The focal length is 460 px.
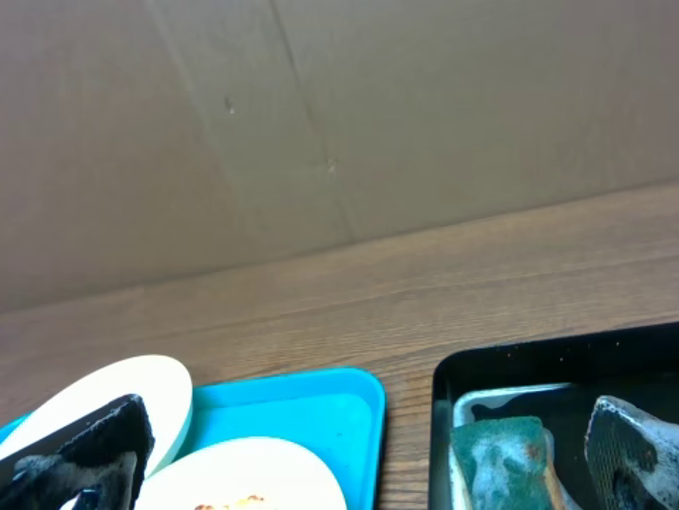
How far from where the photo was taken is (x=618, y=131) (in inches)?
19.94

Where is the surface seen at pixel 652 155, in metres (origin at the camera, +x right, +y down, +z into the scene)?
(0.366, -0.116, 0.510)

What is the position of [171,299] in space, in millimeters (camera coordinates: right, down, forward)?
(-247, 66, 696)

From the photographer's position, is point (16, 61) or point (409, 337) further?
point (16, 61)

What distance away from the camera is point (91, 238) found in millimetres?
768

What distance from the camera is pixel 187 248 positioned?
0.73m

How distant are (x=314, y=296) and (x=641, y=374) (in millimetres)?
355

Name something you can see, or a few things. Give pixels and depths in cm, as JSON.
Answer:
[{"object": "tray", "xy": [300, 411], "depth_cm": 38.4}]

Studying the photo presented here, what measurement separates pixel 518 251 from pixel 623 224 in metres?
0.12

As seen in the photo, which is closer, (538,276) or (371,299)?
(538,276)

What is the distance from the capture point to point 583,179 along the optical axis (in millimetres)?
541

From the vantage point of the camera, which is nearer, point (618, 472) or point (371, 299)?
point (618, 472)

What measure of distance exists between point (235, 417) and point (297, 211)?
1.054 ft

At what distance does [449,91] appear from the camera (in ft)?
1.73

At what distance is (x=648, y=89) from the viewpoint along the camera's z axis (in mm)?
479

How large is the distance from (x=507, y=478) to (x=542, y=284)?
0.24 metres

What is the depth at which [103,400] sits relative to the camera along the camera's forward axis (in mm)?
452

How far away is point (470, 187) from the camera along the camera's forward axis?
579mm
